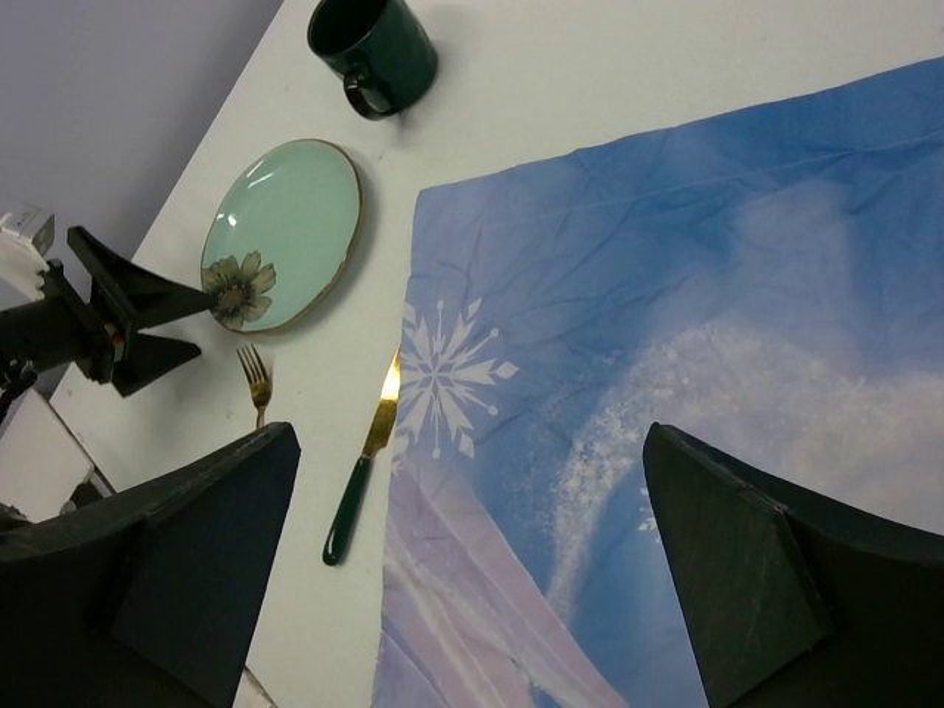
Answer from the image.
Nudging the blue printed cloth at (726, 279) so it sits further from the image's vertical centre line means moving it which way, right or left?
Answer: Right.
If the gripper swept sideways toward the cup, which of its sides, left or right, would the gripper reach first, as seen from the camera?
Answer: Right.
